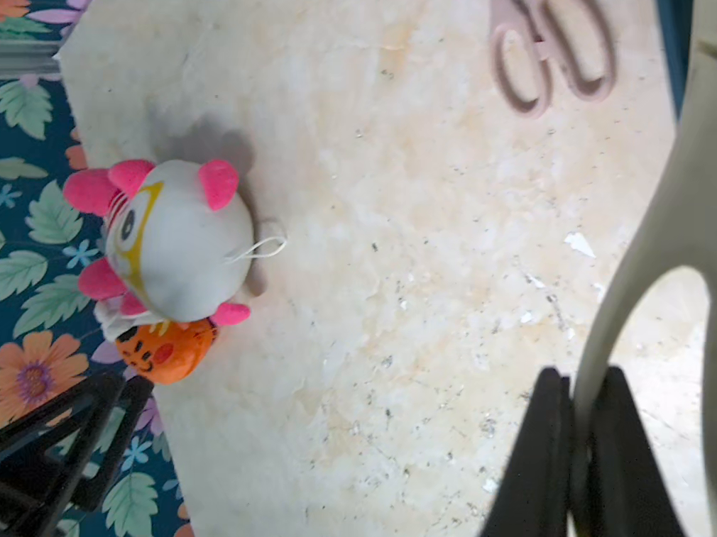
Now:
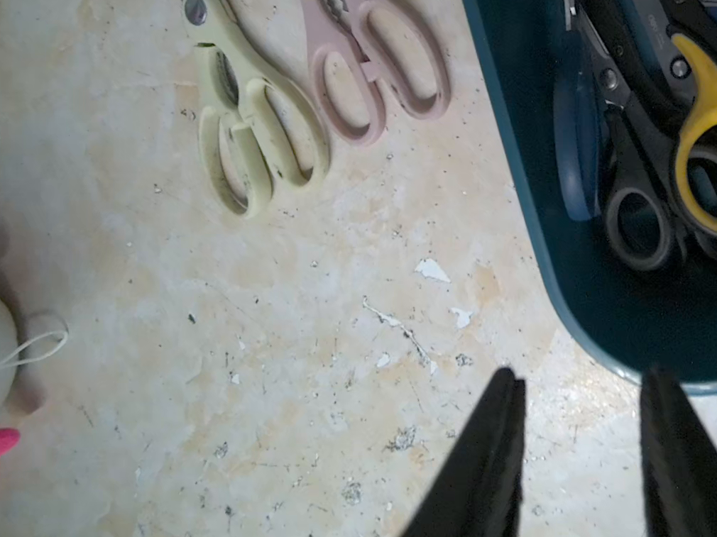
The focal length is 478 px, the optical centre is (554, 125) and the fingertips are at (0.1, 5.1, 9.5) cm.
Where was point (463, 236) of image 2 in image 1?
[612, 217]
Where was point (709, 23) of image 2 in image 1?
out of view
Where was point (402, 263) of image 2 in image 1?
[553, 232]
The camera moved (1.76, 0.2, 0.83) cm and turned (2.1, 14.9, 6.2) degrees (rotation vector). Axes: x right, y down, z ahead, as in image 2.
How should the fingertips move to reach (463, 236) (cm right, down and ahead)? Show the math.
Same point in image 1: (612, 217)
Lens distortion: small
Without the rotation = (612, 217) rotated by (-2.1, -14.9, -6.2) degrees = (498, 235)
Shift in x = 498 - 463 = 35 px
Pixels from centre = 498 - 554 = -56 px
Depth = (focal length * move right - pixels from centre * move ahead) / shift = (478 * 1.76 - (-56) * 0.83) / 35 = (841.28 - (-46.48)) / 35 = 887.76 / 35 = 25.4 cm
Right of the camera ~ -4.9 cm
Down from the camera ~ 5.5 cm
From the fingertips = (right, down, depth) - fingertips = (-4.9, 5.5, 25.4) - (0.1, 5.1, 9.5) = (-5.0, 0.4, 15.9) cm
Between the fingers? no
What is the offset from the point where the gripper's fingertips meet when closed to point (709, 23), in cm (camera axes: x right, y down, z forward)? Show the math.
Same point in image 1: out of view, so can't triangulate
Depth by eye ~ 19.0 cm
Right of the camera ~ 6.1 cm
Down from the camera ~ -3.8 cm
From the fingertips = (right, down, depth) - fingertips = (6.1, -3.8, 19.0) - (0.1, 5.1, 9.5) = (6.0, -8.9, 9.5) cm
Between the fingers? no
